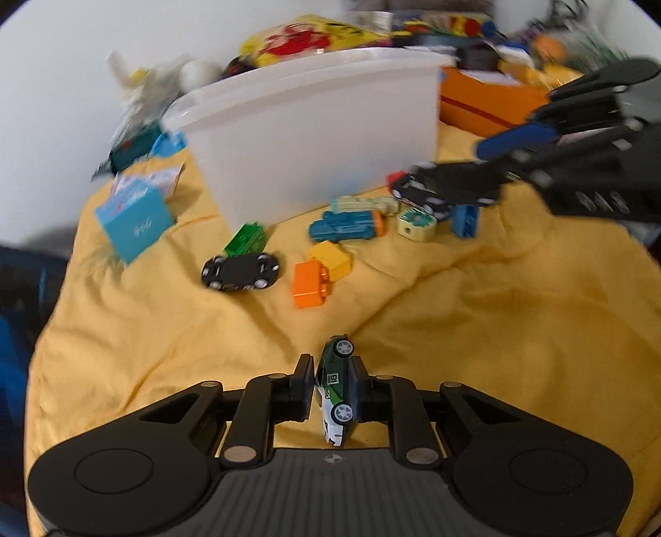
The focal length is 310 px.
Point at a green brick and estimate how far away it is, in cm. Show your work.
Position in the image: (247, 239)
Edge pixels: (229, 242), (267, 236)
Size in pixels = sqrt((267 - 229)^2 + (242 - 236)^2) = 38 px
True size ≈ 3.5 cm
Distance from the camera = focal length * true size / size in pixels = 310 * 3.5 / 38 = 28.6 cm
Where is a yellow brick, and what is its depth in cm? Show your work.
Position in the image: (330, 256)
Edge pixels: (316, 244), (347, 275)
Size in pixels = sqrt((347 - 316)^2 + (275 - 244)^2) = 44 px
True size ≈ 3.5 cm
Distance from the camera = focal length * true size / size in pixels = 310 * 3.5 / 44 = 24.7 cm
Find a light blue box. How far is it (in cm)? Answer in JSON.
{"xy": [134, 225], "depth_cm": 29.4}
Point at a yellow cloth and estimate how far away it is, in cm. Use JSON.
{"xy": [495, 330], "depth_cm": 17.9}
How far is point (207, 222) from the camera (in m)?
0.320
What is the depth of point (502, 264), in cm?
21.3
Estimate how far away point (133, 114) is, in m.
0.447
